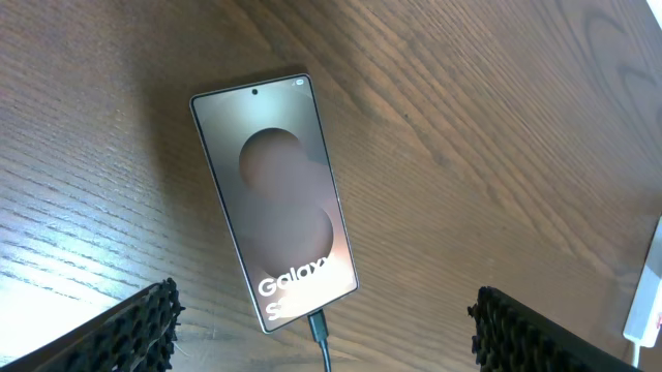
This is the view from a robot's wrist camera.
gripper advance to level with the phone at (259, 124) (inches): 5.2
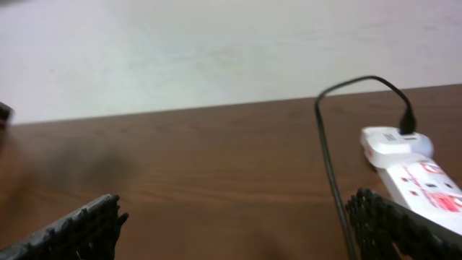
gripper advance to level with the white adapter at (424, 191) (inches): 5.4
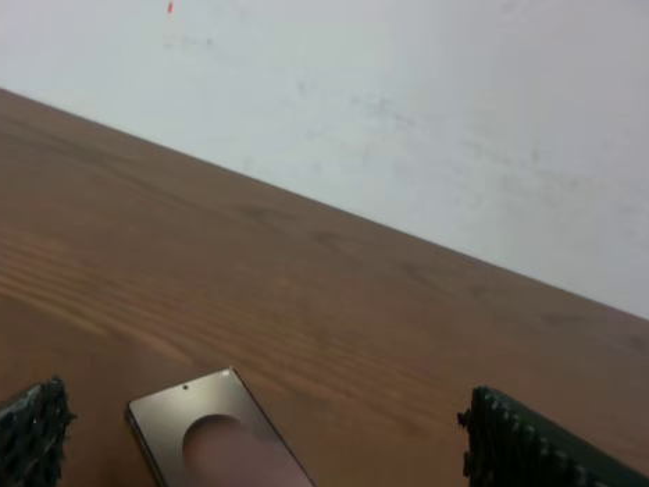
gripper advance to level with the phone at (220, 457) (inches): 4.1
